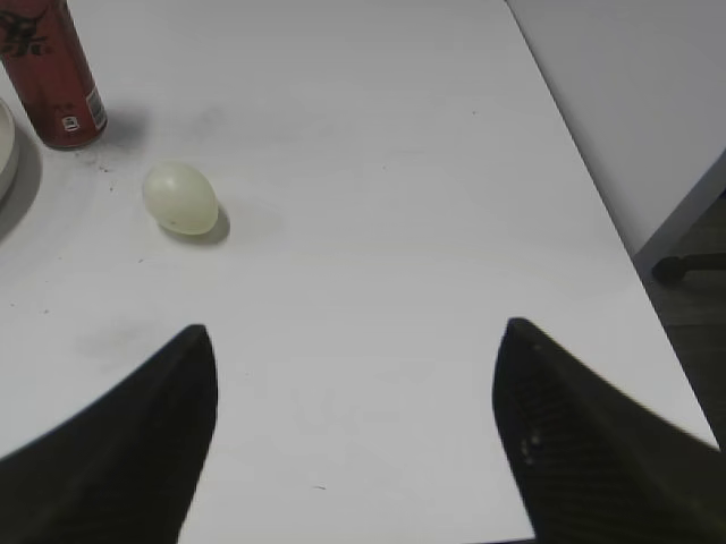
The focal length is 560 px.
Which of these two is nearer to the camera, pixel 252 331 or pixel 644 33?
pixel 252 331

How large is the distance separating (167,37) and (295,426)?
17.00 inches

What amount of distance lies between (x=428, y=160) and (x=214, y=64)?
23.6 cm

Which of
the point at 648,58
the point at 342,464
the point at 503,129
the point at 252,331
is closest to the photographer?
the point at 342,464

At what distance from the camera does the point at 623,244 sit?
437 millimetres

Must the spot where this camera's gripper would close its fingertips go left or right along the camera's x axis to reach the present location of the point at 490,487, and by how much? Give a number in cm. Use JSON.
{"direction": "right", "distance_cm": 6.9}

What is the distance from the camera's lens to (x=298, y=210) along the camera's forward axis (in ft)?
1.398

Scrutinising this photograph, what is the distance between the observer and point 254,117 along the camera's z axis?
1.621ft

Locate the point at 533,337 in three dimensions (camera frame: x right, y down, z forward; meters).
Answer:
(0.033, 0.017, 0.111)

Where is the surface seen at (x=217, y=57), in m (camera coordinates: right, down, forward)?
(-0.145, -0.191, 0.549)

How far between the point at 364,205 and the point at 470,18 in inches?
12.23

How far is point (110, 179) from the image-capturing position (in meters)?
0.437

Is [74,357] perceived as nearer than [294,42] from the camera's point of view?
Yes

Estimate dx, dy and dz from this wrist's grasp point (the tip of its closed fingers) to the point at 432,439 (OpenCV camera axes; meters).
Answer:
(0.040, 0.082, 0.198)

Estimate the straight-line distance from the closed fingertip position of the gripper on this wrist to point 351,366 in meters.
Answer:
0.229

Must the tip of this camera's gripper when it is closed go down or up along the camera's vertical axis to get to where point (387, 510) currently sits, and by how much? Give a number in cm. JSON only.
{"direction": "down", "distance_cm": 11.1}

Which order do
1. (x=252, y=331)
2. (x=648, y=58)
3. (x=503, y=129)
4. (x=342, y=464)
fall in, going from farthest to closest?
(x=503, y=129) > (x=648, y=58) > (x=252, y=331) > (x=342, y=464)

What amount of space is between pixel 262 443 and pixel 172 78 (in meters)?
0.363

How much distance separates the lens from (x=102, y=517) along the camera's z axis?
66 millimetres

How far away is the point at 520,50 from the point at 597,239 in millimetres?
255

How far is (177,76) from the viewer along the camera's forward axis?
0.526 metres

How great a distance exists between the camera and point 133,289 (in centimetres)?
37.3

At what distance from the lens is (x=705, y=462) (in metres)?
0.071

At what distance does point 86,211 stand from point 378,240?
8.54 inches

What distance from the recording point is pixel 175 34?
570mm

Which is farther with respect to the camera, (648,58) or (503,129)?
(503,129)

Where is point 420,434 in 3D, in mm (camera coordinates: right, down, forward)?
(31, 105, 320)
